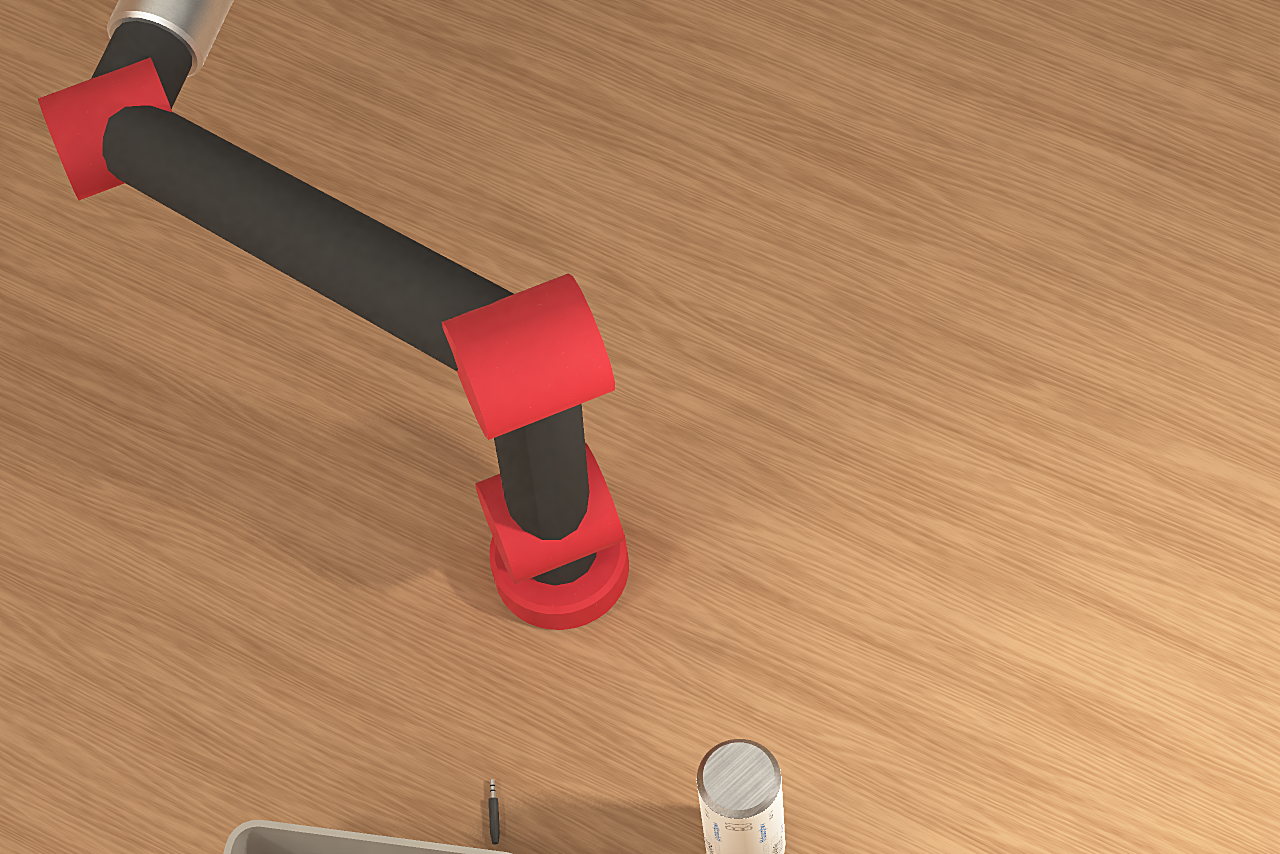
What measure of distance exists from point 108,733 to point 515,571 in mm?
317

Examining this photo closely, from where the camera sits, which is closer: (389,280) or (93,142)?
(389,280)

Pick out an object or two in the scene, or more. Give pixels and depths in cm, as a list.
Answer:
- can (741,799): 174.1 cm

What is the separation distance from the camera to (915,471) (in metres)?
1.99

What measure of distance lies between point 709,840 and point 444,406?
40.8cm

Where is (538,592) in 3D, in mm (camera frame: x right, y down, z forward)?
(-70, 114, 1925)

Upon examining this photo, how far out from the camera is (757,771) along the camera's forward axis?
1.75 meters

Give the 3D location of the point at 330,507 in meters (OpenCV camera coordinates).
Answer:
(-0.222, 0.058, 2.005)

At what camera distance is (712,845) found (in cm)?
181.2

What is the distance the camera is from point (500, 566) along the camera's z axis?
1936 mm

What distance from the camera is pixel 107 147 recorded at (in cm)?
182.5

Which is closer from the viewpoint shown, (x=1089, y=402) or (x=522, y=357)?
(x=522, y=357)

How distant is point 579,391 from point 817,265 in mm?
509

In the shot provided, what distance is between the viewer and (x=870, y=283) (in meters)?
2.06

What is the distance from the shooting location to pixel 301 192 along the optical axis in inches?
68.08

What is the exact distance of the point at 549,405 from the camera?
63.01 inches

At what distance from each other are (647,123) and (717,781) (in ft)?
1.98
